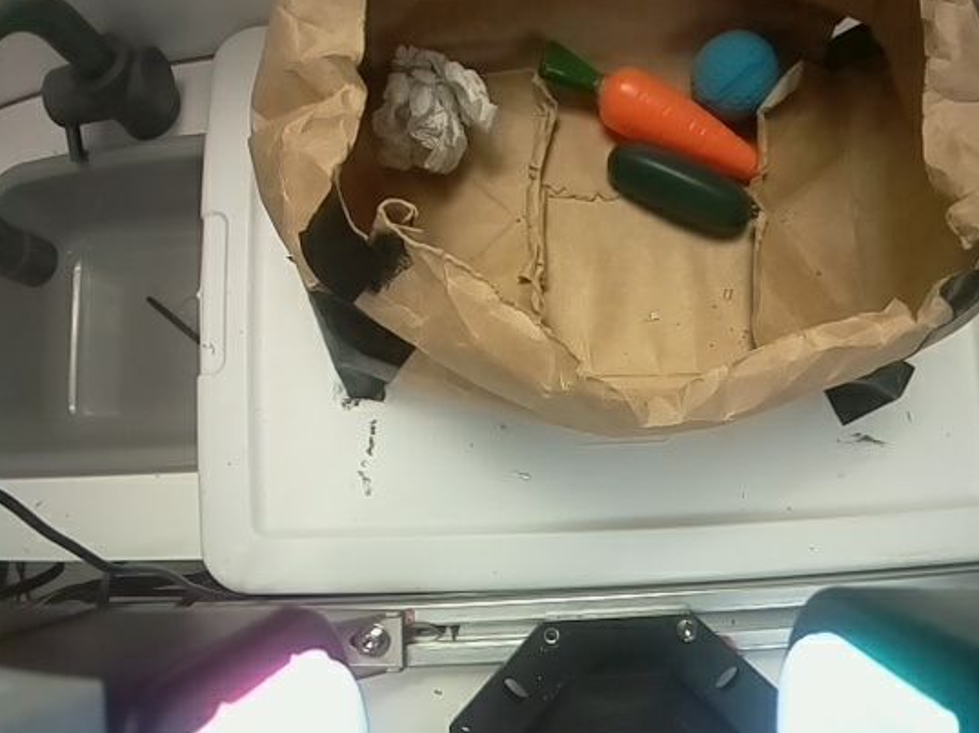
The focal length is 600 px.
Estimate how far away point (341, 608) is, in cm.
28.4
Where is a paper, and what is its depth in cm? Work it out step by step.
Location: (432, 111)
Edges: (413, 168), (454, 60)
Size in the image = √((454 - 413)² + (168 - 60)²) = 116 px
True size ≈ 5.1 cm
Depth = focal length · true size / size in the image = 600 · 5.1 / 116 = 26.4 cm
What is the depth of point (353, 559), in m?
0.285
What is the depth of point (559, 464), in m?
0.287
